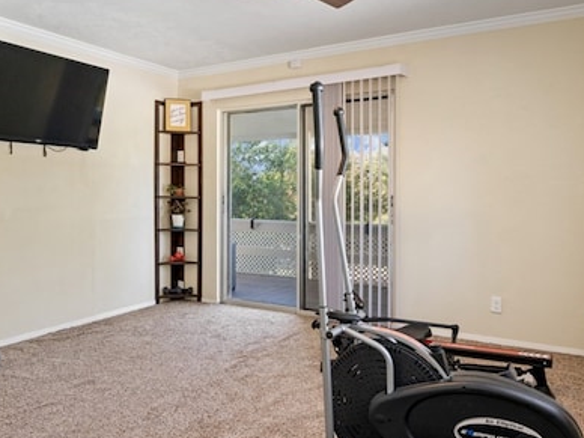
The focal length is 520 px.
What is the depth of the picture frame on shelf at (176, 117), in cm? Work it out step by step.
Opposite edges: (177, 98), (177, 132)
Real span ≈ 33.3 cm
Span in the image = 132 − 98 = 34 px
Distance from the camera = focal length × real span / span in the image = 520 × 33.3 / 34 = 509.3 cm
